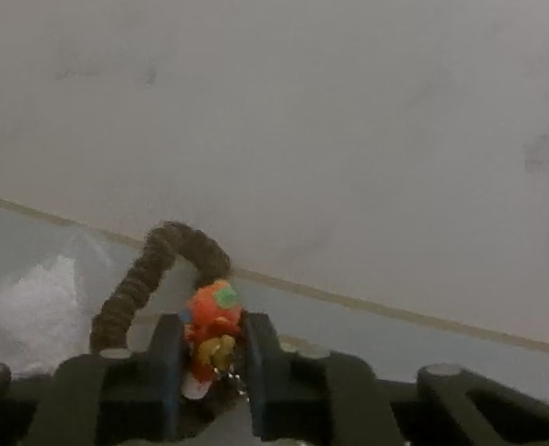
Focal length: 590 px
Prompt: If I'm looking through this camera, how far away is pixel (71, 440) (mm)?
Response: 69 millimetres

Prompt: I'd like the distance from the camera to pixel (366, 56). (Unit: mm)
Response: 293 millimetres

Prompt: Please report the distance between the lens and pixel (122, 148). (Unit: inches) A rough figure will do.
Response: 10 inches

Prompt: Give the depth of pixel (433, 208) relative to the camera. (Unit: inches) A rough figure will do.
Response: 9 inches

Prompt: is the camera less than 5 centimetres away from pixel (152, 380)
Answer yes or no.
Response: No

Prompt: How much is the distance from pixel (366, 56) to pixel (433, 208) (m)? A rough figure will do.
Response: 0.10 metres

